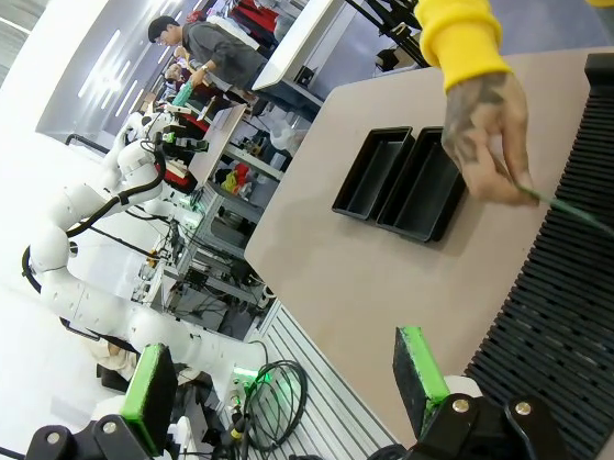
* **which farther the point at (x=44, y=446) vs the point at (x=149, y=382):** point at (x=149, y=382)
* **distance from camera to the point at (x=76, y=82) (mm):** 4052
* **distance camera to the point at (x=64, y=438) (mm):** 79
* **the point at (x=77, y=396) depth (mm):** 2816
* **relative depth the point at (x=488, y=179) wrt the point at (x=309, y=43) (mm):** -1698
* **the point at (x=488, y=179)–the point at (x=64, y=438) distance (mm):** 328
